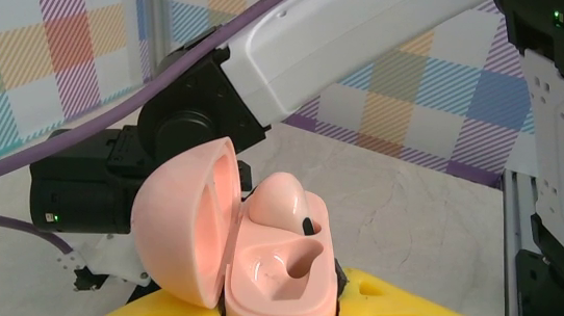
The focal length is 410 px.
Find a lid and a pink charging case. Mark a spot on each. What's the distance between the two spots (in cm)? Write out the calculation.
Lid: pixel (185, 207), depth ≈ 7.2 cm
Pink charging case: pixel (199, 243), depth ≈ 7.7 cm
Gap in the image plane ≈ 0.8 cm
Depth gap = 7.7 - 7.2 = 0.5 cm
Straight-line distance = √(gap in the image plane² + depth gap²) = √(0.8² + 0.5²) = 0.9 cm
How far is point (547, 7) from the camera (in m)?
0.232
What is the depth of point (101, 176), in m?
0.261
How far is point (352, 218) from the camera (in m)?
0.566
